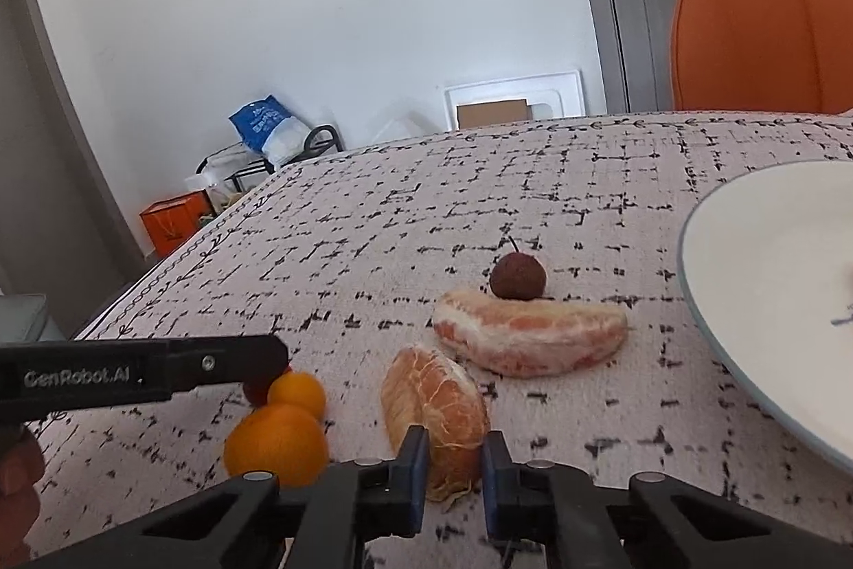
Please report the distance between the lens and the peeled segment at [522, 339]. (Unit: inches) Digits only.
7.7
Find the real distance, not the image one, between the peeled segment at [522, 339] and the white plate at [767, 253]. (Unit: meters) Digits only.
0.119
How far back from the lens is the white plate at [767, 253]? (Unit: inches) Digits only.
7.8
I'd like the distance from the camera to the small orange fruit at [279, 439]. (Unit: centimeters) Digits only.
16.5
